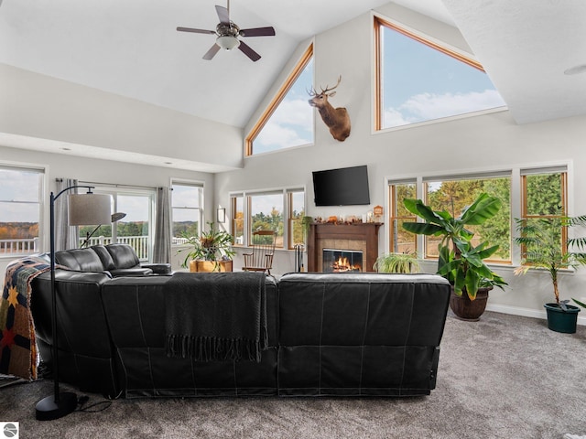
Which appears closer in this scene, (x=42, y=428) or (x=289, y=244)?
(x=42, y=428)

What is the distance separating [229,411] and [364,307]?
111 cm

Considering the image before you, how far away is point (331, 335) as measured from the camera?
231 centimetres

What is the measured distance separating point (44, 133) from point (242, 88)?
12.3 ft

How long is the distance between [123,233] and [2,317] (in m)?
4.99

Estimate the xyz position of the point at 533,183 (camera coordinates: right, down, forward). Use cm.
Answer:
(325, -49, 472)

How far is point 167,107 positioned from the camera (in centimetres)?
694

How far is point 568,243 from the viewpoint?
4.28 m

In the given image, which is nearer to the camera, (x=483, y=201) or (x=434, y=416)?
(x=434, y=416)

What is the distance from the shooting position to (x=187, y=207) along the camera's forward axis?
336 inches

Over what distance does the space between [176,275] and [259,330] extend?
25.9 inches

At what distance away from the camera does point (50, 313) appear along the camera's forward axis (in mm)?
2463

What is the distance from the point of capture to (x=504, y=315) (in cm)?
479

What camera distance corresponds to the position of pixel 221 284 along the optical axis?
7.33 ft

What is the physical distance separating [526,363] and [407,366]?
1524mm

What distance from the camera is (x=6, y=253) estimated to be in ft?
19.3

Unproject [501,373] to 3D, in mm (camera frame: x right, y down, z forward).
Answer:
(1728, 1280, 2898)

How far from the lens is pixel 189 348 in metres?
2.23

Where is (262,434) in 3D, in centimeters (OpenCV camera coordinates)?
(-18, 125, 203)

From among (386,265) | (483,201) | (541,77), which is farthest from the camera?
(386,265)

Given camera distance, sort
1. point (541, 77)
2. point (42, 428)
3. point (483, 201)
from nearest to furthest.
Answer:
1. point (42, 428)
2. point (541, 77)
3. point (483, 201)

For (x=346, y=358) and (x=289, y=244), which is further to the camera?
(x=289, y=244)

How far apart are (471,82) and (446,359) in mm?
4083
